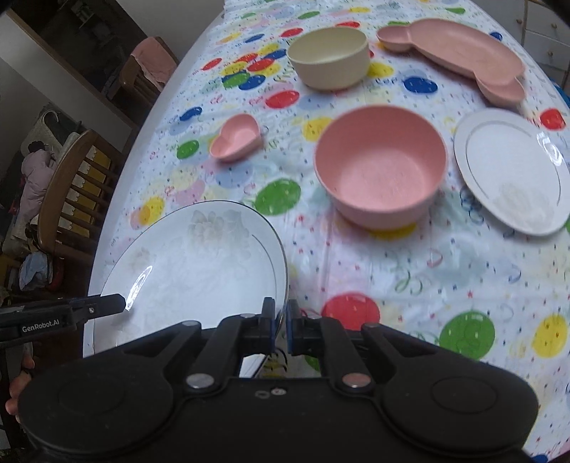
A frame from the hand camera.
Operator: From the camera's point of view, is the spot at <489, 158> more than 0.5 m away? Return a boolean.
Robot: false
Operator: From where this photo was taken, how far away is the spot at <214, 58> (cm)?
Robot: I'd say 47.5 cm.
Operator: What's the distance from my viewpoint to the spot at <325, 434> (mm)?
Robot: Close to 41 mm.
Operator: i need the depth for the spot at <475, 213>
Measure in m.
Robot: 0.193 m, roughly.
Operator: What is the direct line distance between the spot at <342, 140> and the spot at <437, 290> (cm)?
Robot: approx 15.6 cm
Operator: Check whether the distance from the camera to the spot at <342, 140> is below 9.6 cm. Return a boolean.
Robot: false
